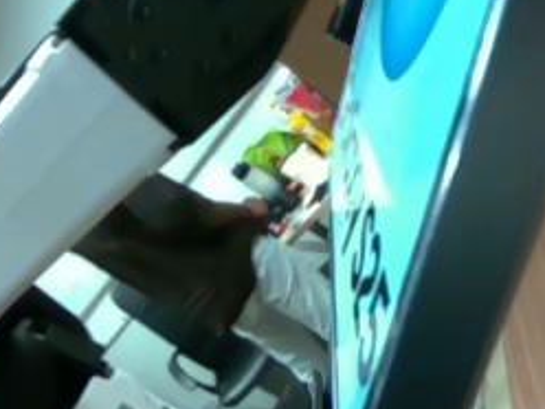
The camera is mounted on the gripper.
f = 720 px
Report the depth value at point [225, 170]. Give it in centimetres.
270.8 centimetres
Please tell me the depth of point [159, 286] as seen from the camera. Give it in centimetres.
200.9 centimetres
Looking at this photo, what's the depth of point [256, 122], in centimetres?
270.2 centimetres
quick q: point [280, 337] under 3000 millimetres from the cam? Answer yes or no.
Yes
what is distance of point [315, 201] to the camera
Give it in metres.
2.294 metres
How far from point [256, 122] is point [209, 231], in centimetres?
79.3 centimetres
